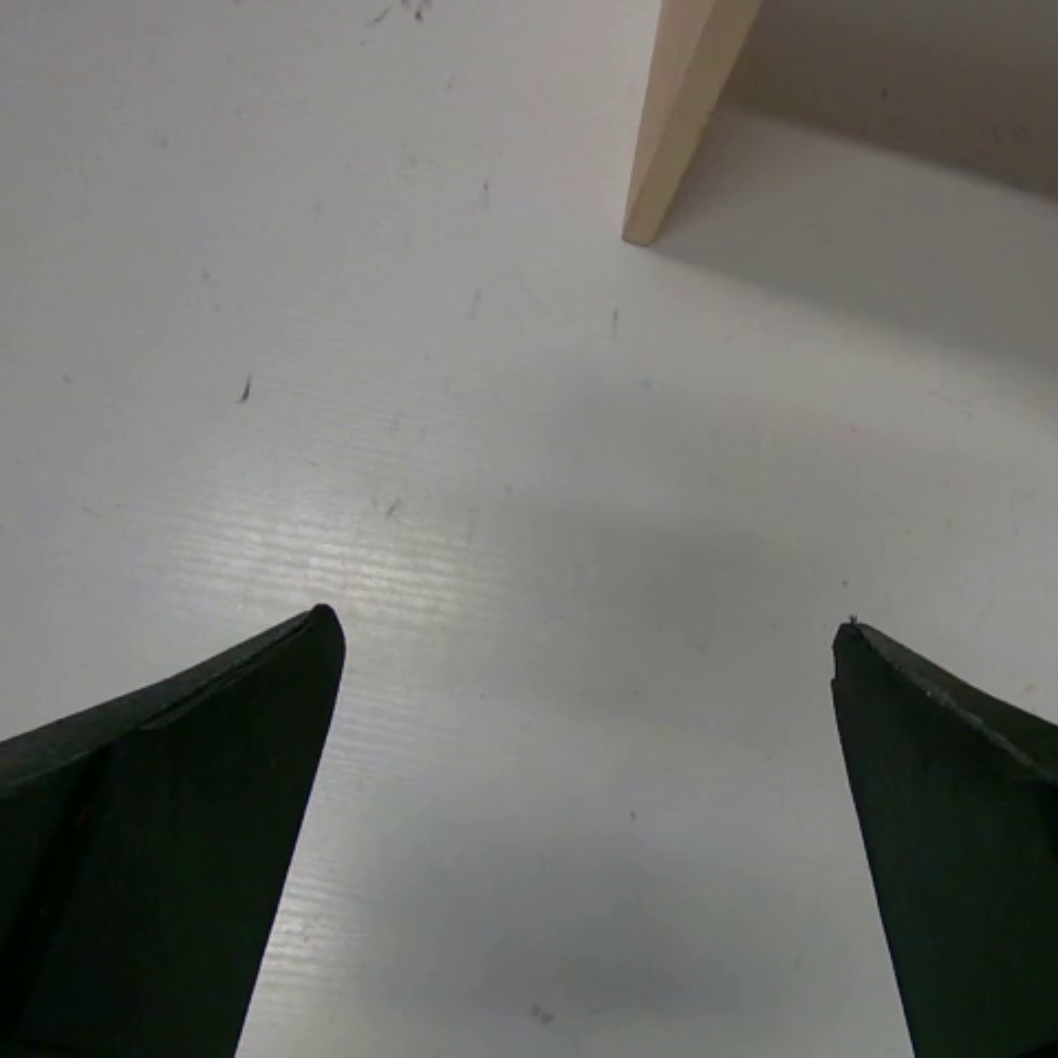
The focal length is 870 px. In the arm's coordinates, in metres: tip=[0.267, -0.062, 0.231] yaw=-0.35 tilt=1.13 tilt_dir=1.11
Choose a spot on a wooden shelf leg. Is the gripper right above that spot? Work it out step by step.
Wooden shelf leg: pixel (702, 34)
Going straight down, the gripper lands at: (485, 699)
Offset right in the image ~ 0.052 m
Offset up in the image ~ 0.212 m
Image right, in the arm's axes = (cos(yaw), sin(yaw)) = (cos(-0.35), sin(-0.35)) = (0.939, -0.343)
Image up, in the arm's axes = (-sin(yaw), cos(yaw)) = (0.343, 0.939)
Move = offset right * image right + offset up * image up = 0.052 * (0.939, -0.343) + 0.212 * (0.343, 0.939) = (0.122, 0.181) m
Target = tip + move = (0.267, -0.062) + (0.122, 0.181) = (0.389, 0.119) m
Length of the move = sqrt(0.122**2 + 0.181**2) = 0.218 m
Lined up (within 0.02 m)? 0.218 >= 0.02, so no
